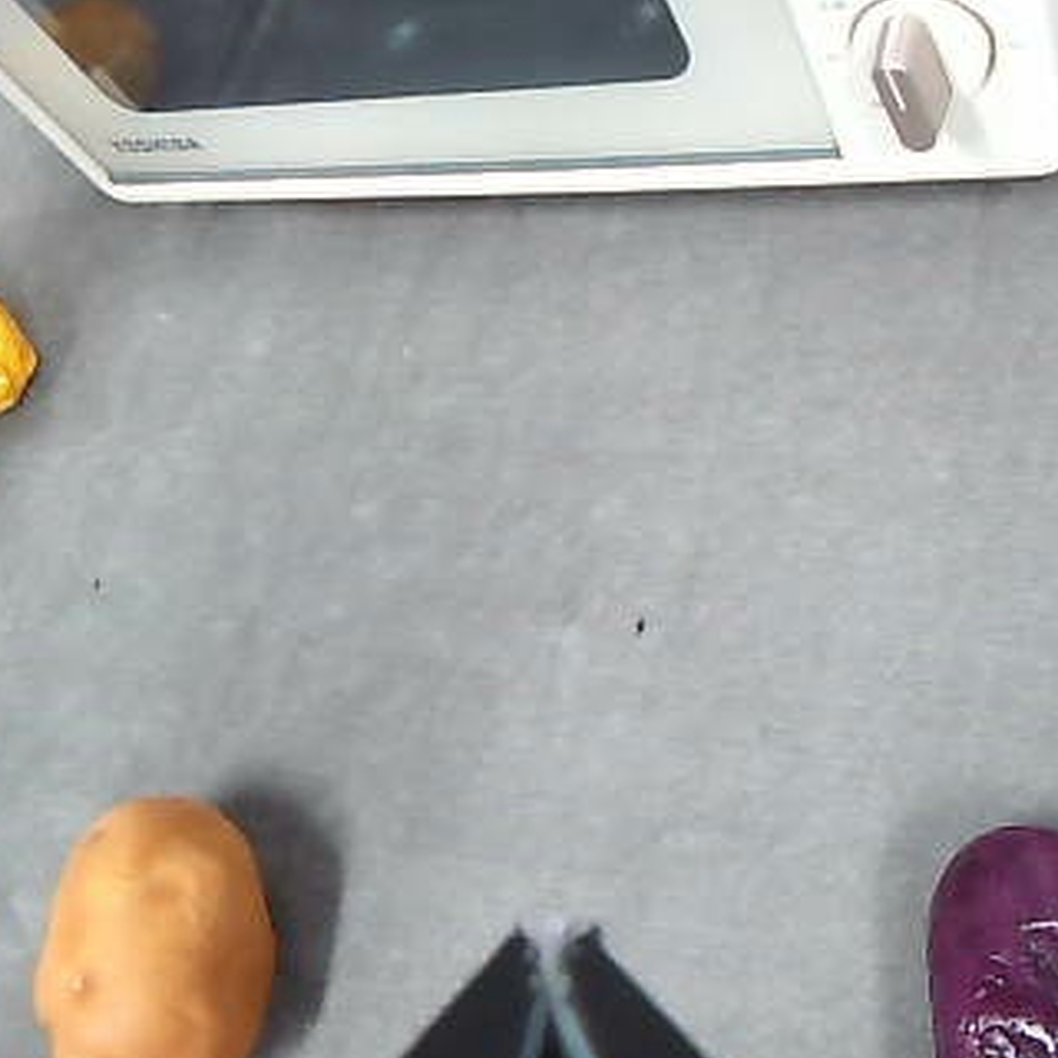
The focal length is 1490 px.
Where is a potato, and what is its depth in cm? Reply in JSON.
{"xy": [157, 963], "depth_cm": 40.2}
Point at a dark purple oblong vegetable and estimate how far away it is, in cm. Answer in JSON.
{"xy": [1033, 967], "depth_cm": 32.3}
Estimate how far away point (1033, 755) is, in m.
0.383
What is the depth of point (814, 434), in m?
0.445
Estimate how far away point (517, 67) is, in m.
0.442
